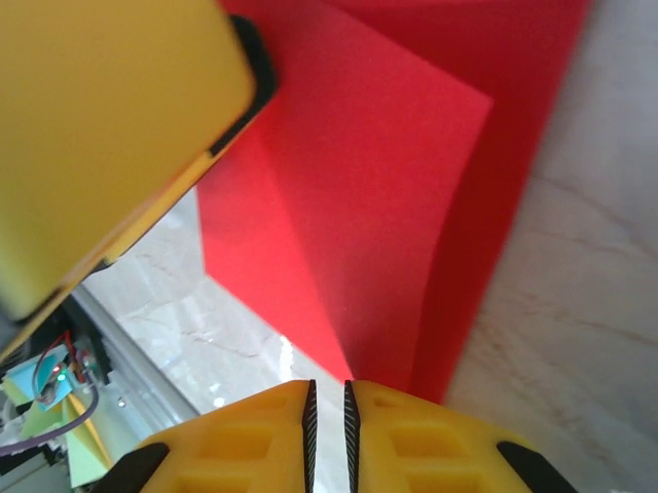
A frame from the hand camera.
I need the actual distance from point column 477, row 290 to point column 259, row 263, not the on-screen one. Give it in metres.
Roughly 0.07 metres.

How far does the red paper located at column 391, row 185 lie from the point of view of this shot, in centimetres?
I'd estimate 7 centimetres.

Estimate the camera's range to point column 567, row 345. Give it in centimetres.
That's 6 centimetres.

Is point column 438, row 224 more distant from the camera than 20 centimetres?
no

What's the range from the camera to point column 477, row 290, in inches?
I'd estimate 3 inches.

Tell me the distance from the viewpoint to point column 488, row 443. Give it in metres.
I'd say 0.06 metres.

